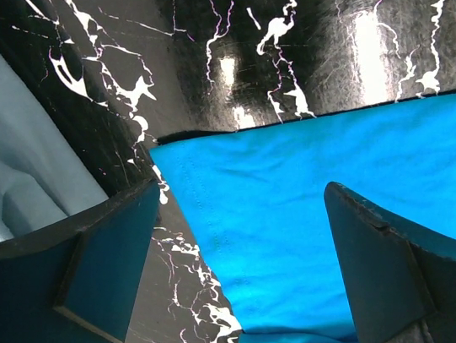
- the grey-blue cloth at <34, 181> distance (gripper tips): 122 millimetres
